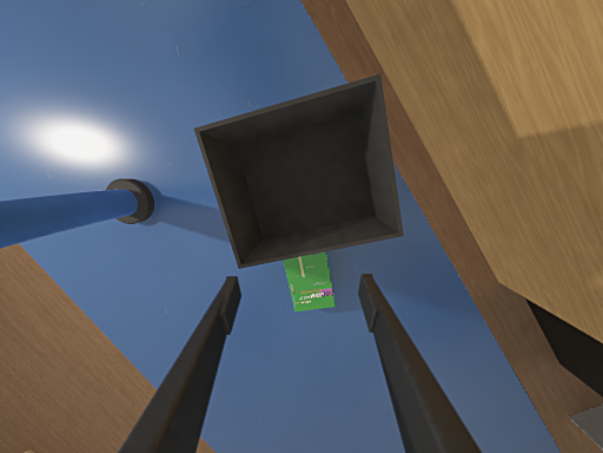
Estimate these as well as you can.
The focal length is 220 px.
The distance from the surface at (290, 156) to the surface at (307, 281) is 23.7cm.
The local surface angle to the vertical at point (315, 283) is 90 deg.
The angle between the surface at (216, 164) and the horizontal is 89 deg.
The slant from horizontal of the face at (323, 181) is 0 deg.
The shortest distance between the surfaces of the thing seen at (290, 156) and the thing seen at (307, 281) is 1.6cm.
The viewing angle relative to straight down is 14 deg.
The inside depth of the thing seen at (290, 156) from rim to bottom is 12.8cm.
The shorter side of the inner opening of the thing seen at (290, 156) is 18.4cm.
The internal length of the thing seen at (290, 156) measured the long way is 22.2cm.
